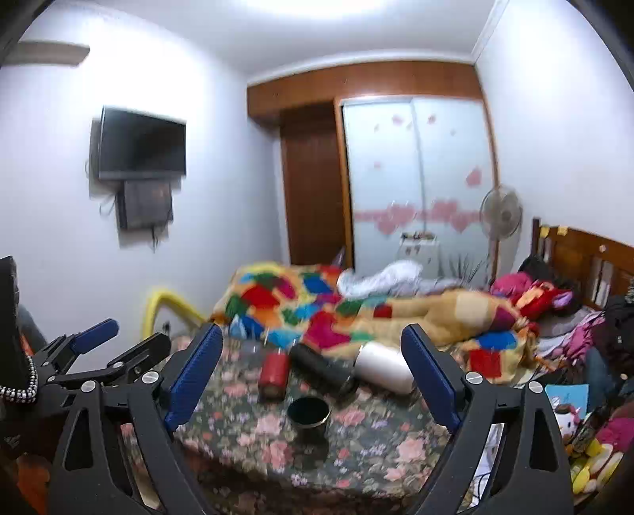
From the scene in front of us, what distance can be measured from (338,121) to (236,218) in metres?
1.380

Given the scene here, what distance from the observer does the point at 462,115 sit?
1695 mm

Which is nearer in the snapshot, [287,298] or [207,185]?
[287,298]

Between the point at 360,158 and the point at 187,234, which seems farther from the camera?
the point at 360,158

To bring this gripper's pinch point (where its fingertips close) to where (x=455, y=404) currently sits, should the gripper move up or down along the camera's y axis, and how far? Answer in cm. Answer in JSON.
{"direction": "down", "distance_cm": 1.7}

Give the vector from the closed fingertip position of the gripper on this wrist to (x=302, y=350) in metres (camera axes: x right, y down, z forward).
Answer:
(-0.017, 0.171, 0.426)

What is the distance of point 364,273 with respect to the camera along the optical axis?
241.0 cm

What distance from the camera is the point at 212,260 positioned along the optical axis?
1.967 meters

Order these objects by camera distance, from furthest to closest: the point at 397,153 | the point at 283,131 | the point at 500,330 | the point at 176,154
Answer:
the point at 283,131 > the point at 397,153 > the point at 176,154 > the point at 500,330

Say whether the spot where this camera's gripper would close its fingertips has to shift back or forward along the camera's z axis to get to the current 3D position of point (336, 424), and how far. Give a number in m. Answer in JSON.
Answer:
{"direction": "forward", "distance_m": 0.260}

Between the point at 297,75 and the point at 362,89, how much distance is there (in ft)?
2.431

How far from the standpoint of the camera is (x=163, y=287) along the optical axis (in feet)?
4.751

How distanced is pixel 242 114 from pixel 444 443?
2929 millimetres

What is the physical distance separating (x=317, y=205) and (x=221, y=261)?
1.468 meters

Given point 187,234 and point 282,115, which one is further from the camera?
point 282,115

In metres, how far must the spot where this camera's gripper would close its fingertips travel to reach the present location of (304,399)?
0.315

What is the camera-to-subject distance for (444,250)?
2.081 m

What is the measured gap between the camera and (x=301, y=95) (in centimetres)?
212.5

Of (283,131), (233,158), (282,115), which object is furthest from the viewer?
(283,131)

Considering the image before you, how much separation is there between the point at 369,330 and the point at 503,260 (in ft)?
6.030

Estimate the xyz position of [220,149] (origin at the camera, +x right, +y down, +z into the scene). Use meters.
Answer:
(-0.818, -1.038, 1.985)

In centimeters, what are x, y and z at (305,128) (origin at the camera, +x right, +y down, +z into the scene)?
(-4.8, -171.4, 282.6)

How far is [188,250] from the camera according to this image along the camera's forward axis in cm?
168.6

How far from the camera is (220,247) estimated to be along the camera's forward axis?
6.810 ft

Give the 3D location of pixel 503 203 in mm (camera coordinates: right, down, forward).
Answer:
(1456, -440, 1364)

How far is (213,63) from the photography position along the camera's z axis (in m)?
1.639

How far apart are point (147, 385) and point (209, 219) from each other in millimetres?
2039
